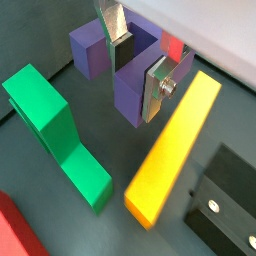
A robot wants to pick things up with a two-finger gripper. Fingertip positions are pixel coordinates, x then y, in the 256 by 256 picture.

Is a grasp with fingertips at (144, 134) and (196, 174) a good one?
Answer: Yes

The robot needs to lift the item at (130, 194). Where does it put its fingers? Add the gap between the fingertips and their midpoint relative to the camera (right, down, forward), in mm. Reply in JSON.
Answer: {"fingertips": [[158, 128], [193, 158]], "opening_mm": 59, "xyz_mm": [75, 15, 232]}

